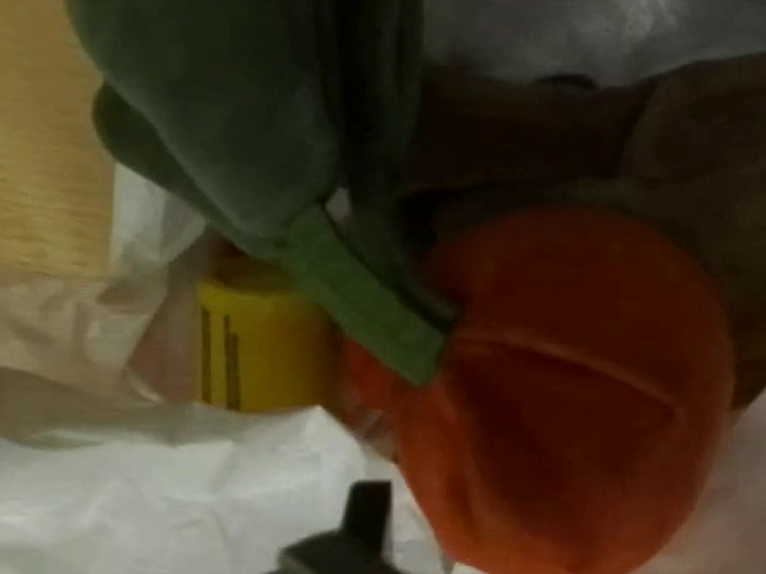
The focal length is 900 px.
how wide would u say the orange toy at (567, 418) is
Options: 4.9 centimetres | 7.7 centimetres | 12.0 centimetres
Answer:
7.7 centimetres
